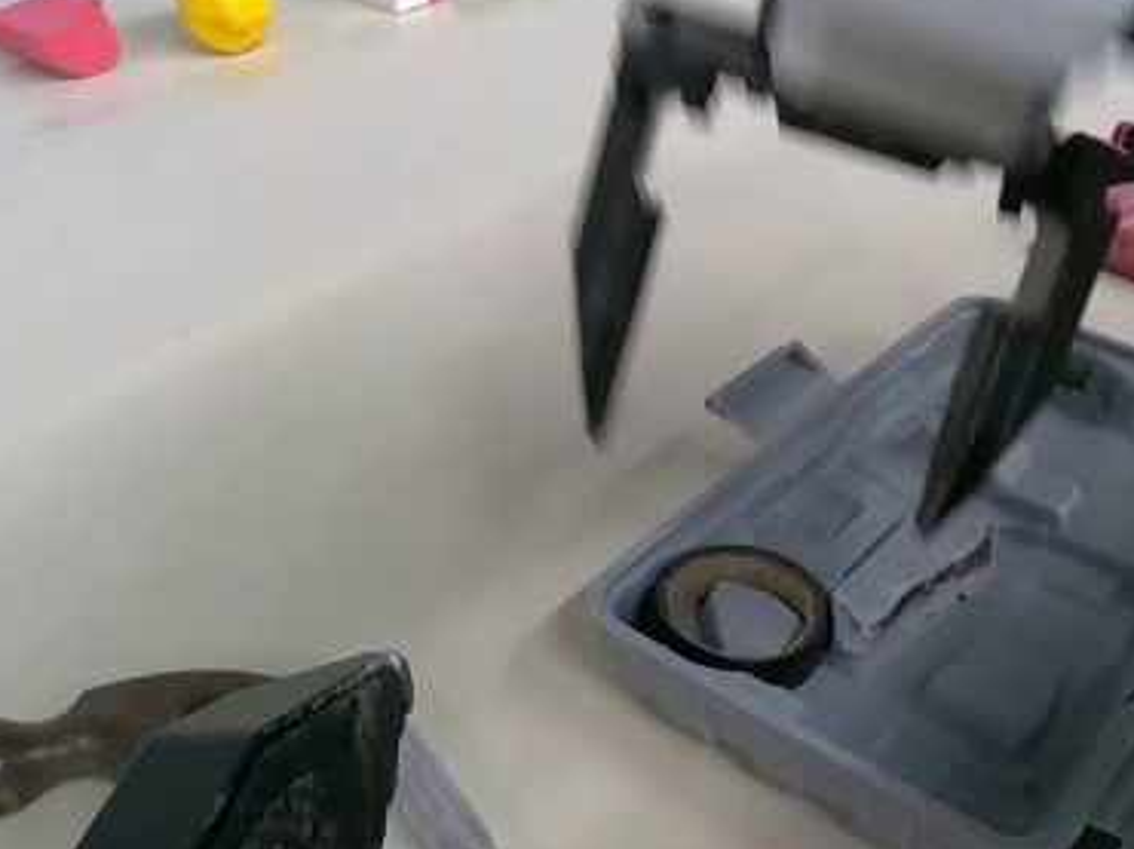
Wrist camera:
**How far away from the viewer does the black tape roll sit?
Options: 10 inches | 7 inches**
10 inches

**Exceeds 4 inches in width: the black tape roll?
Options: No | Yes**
No

